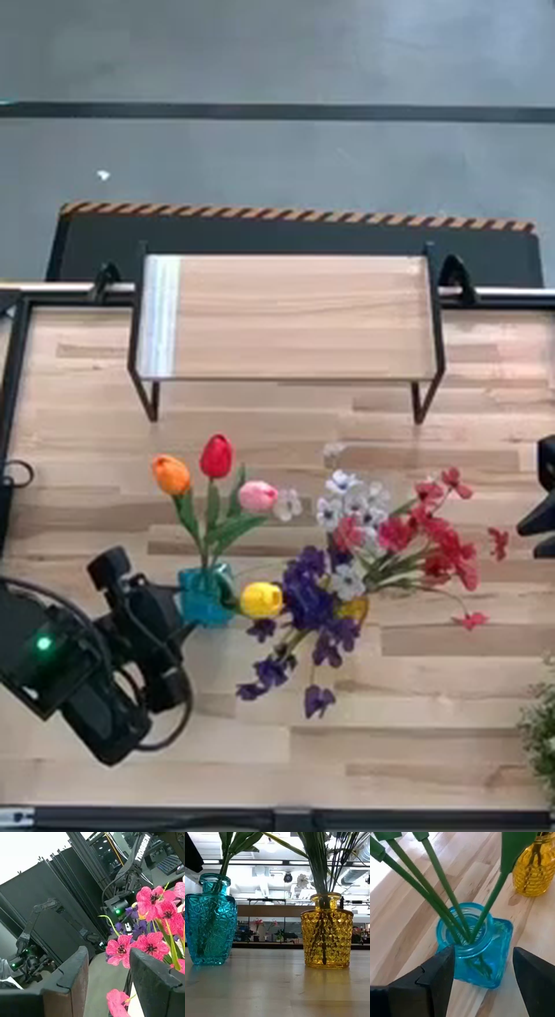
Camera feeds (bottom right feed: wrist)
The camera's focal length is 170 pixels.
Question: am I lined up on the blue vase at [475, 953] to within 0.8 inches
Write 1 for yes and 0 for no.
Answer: 1

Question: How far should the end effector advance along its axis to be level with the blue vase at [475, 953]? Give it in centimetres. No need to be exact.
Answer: 1 centimetre

